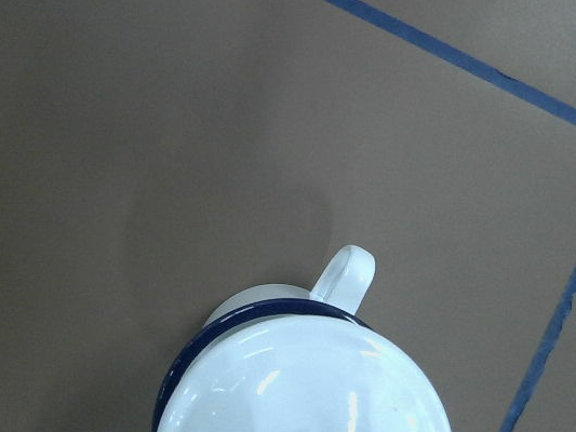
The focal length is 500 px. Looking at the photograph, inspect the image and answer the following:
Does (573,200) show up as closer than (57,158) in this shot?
No

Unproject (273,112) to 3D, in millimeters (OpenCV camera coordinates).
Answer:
(-9, -63, 306)

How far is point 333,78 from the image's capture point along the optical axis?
308 mm

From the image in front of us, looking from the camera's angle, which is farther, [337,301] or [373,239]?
[373,239]

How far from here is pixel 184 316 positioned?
0.302 meters

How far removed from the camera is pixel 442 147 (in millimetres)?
313

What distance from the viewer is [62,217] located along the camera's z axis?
29.7 centimetres

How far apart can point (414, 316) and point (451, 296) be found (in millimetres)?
26

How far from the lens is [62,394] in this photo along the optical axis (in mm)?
296

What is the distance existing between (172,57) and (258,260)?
0.440ft

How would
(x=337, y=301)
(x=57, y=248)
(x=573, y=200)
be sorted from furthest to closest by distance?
(x=573, y=200) → (x=57, y=248) → (x=337, y=301)

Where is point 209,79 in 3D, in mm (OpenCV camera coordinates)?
(-48, -83, 303)

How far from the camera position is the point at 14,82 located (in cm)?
29.5

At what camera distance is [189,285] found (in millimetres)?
303

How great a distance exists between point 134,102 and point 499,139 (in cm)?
22.6

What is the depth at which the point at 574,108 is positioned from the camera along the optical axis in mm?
318

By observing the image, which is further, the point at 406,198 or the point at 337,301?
the point at 406,198

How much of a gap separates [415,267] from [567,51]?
6.61 inches

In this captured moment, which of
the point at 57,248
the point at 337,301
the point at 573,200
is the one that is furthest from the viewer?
the point at 573,200

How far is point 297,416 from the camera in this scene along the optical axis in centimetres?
17.2

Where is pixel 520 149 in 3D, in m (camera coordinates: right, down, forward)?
(0.145, -0.042, 0.316)

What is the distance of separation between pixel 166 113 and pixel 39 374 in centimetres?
17.2

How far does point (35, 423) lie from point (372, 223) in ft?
0.768
